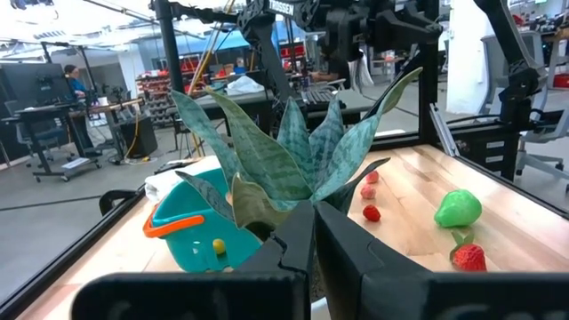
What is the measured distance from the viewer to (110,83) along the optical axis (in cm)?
434.5

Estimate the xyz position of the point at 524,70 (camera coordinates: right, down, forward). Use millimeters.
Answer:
(576, -224, 689)

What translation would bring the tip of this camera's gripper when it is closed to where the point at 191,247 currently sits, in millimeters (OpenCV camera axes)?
(-133, 90, 260)

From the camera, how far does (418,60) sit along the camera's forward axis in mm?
700

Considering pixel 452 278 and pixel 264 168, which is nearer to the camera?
pixel 452 278

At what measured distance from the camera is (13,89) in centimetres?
344.4

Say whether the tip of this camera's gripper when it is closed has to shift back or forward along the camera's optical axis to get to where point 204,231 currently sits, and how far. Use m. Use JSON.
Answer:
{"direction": "forward", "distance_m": 0.253}

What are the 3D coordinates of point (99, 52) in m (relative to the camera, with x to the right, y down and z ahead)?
(-2.801, -1.660, 4.247)

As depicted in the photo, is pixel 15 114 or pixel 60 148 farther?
pixel 60 148

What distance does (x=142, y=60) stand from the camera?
171.94 inches

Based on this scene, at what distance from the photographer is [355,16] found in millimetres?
426

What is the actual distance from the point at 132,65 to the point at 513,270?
507.3cm

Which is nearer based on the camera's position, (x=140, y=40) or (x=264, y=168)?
(x=264, y=168)

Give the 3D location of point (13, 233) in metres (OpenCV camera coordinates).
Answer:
(-2.412, 0.618, 2.517)

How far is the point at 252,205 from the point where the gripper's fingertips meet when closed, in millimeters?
33

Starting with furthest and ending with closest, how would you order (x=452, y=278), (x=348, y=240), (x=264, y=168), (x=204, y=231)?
1. (x=204, y=231)
2. (x=264, y=168)
3. (x=348, y=240)
4. (x=452, y=278)

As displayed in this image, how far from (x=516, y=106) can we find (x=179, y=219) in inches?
33.24

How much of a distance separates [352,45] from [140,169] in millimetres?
3775

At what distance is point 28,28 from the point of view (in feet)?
12.71

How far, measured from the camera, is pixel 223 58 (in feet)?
11.79

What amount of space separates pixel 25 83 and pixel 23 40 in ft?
2.69

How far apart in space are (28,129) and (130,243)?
13.562ft

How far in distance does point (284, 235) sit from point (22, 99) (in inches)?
189.78

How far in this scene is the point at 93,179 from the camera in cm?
353.6

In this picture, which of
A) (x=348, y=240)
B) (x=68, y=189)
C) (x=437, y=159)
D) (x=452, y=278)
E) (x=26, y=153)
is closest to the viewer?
(x=452, y=278)

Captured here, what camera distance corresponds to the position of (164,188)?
1.992 ft

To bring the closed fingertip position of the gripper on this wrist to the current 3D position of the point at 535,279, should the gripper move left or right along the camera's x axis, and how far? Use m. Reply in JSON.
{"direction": "right", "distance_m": 0.020}
